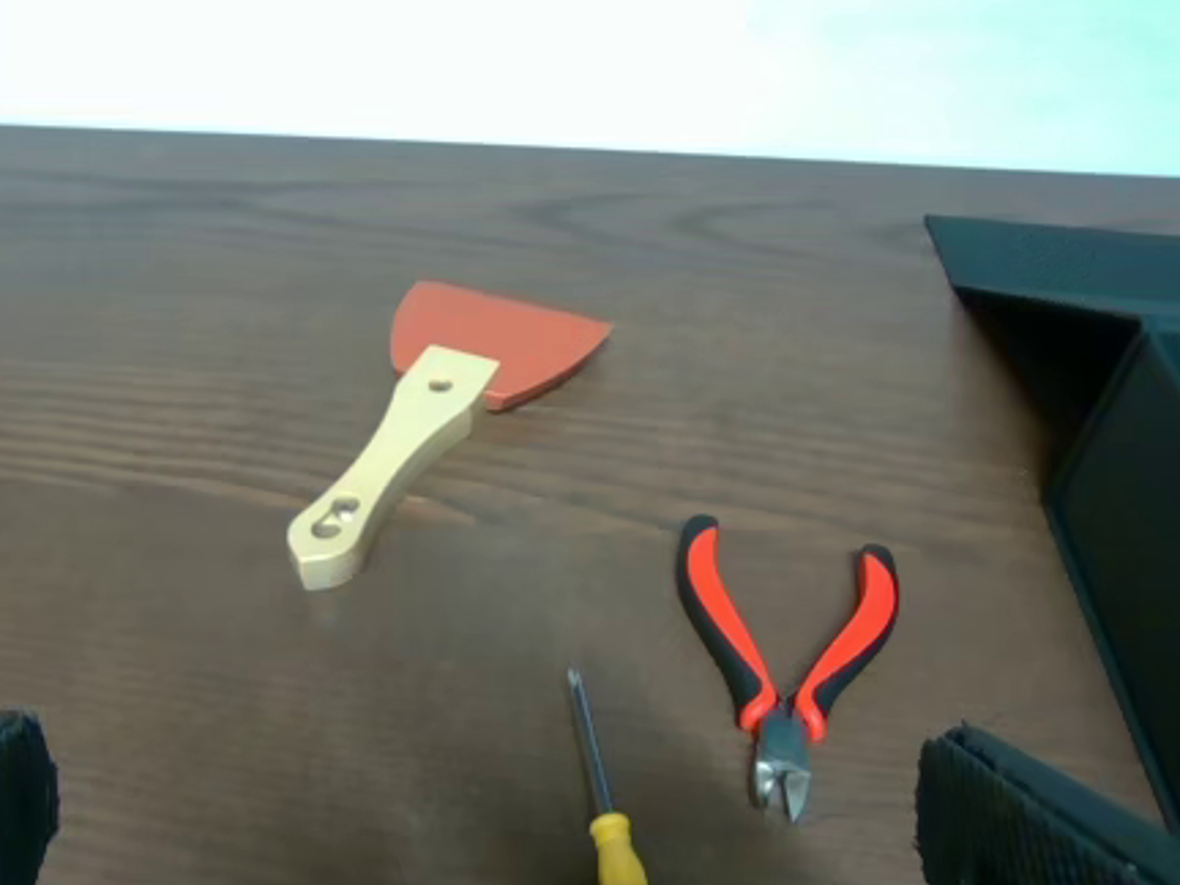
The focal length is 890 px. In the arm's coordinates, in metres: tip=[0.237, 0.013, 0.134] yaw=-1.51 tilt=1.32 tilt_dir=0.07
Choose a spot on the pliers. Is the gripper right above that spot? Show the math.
Pliers: pixel (790, 725)
Spot straight below the gripper: below the picture
Gap right in the picture ≈ 0.087 m
Gap up in the picture ≈ 0.093 m
Picture right, in the arm's axes = (cos(yaw), sin(yaw)) = (cos(-1.51), sin(-1.51)) = (0.061, -0.998)
Picture up, in the arm's axes = (-sin(yaw), cos(yaw)) = (0.998, 0.061)
Move = gap right · picture right + gap up · picture up = 0.087 · (0.061, -0.998) + 0.093 · (0.998, 0.061) = (0.098, -0.081) m
Goal = tip + move = (0.237, 0.013) + (0.098, -0.081) = (0.335, -0.068) m
Distance to move = √(0.098² + (-0.081)²) = 0.127 m
Lined up (within 0.02 m)? 0.127 ≥ 0.02, so no
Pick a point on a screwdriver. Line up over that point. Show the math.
Screwdriver: pixel (626, 875)
Spot straight below the gripper: below the picture
Gap right in the picture ≈ 0.035 m
Gap up in the picture ≈ 0.049 m
Picture right, in the arm's axes = (cos(yaw), sin(yaw)) = (cos(-1.51), sin(-1.51)) = (0.061, -0.998)
Picture up, in the arm's axes = (-sin(yaw), cos(yaw)) = (0.998, 0.061)
Move = gap right · picture right + gap up · picture up = 0.035 · (0.061, -0.998) + 0.049 · (0.998, 0.061) = (0.051, -0.032) m
Goal = tip + move = (0.237, 0.013) + (0.051, -0.032) = (0.288, -0.019) m
Distance to move = √(0.051² + (-0.032)²) = 0.060 m
Lined up before the move (within 0.02 m)? 0.060 ≥ 0.02, so no
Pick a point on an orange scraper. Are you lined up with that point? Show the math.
Orange scraper: pixel (487, 348)
Spot straight below the gripper: below the picture
Gap right in the picture ≈ -0.001 m
Gap up in the picture ≈ 0.274 m
Picture right, in the arm's axes = (cos(yaw), sin(yaw)) = (cos(-1.51), sin(-1.51)) = (0.061, -0.998)
Picture up, in the arm's axes = (-sin(yaw), cos(yaw)) = (0.998, 0.061)
Move = gap right · picture right + gap up · picture up = -0.001 · (0.061, -0.998) + 0.274 · (0.998, 0.061) = (0.273, 0.018) m
Goal = tip + move = (0.237, 0.013) + (0.273, 0.018) = (0.510, 0.031) m
Distance to move = √(0.273² + 0.018²) = 0.274 m
Lined up (within 0.02 m)? 0.274 ≥ 0.02, so no
